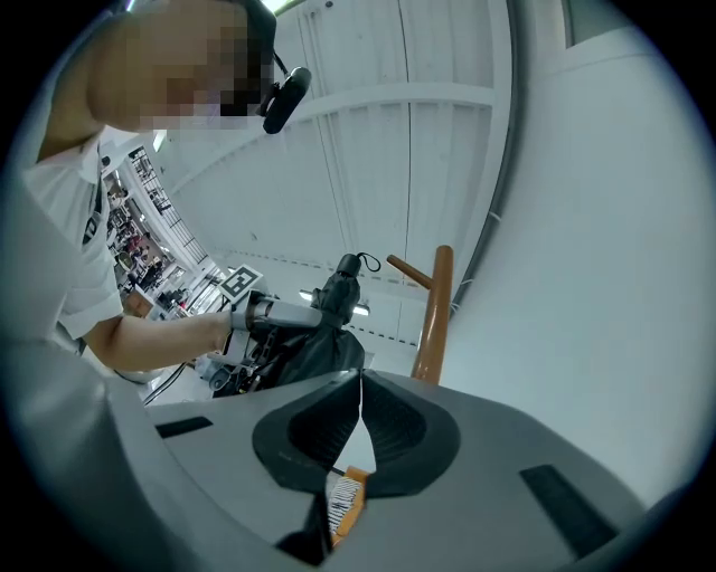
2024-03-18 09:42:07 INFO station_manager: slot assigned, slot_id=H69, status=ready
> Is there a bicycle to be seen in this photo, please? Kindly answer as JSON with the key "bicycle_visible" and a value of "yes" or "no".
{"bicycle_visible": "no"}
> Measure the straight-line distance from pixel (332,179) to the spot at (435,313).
1.7 metres
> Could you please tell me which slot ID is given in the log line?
The slot ID in the log line is H69.
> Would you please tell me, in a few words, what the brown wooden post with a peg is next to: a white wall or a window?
Next to a white wall
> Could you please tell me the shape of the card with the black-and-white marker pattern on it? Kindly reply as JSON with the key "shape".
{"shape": "square"}
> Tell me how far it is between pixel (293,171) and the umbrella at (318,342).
2.0 metres
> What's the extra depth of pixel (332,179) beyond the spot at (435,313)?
1.3 metres
